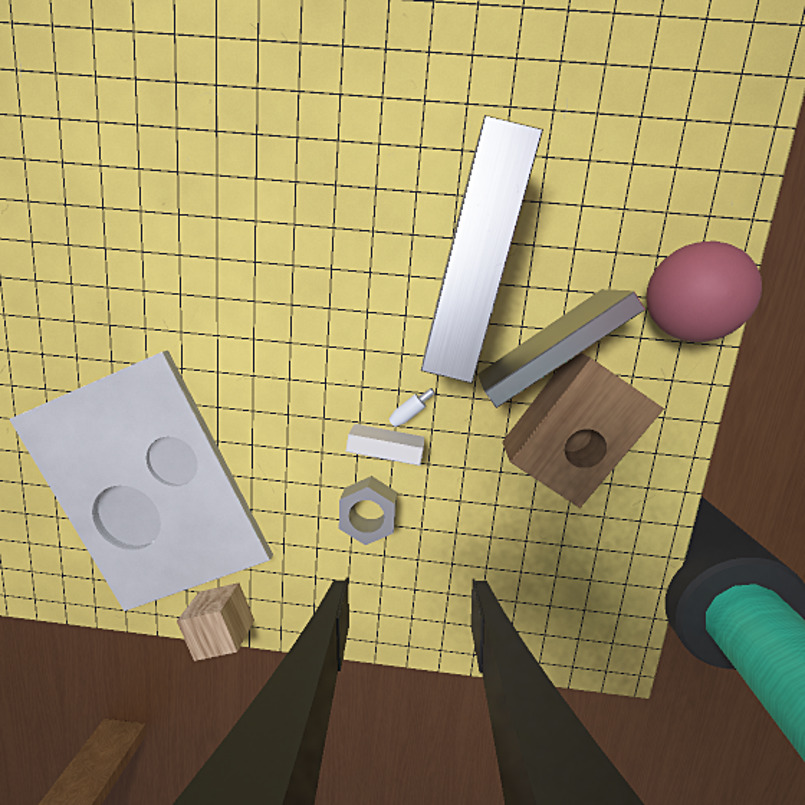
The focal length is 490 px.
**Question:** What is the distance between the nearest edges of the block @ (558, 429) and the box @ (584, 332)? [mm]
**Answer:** 10 millimeters

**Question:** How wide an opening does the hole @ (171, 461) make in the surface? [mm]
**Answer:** 38 millimeters

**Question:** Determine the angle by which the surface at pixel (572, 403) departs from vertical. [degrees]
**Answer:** 90 degrees

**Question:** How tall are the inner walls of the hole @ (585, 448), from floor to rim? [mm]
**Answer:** 31 millimeters

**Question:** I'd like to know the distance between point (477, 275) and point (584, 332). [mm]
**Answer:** 70 millimeters

